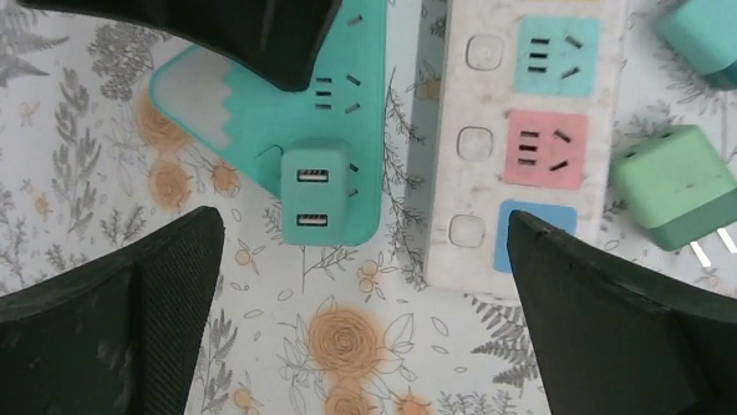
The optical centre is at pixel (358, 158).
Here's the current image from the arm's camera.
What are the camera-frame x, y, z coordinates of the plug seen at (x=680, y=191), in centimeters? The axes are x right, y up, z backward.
(14.2, -1.5, -21.4)
